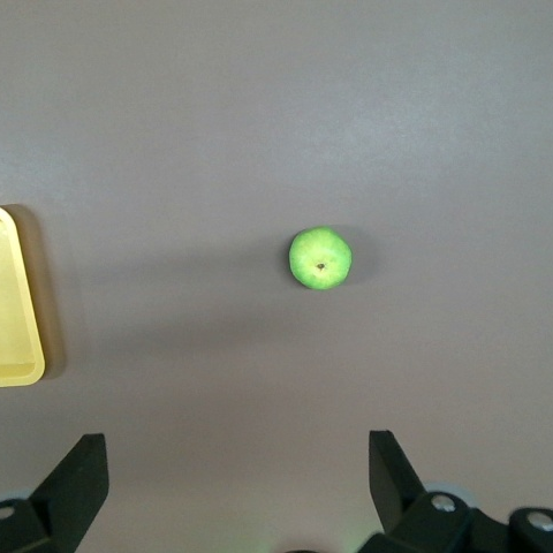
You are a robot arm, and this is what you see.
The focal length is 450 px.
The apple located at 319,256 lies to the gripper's right.
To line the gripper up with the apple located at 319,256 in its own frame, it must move four centimetres up.
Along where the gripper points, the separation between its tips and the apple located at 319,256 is thirty-seven centimetres.
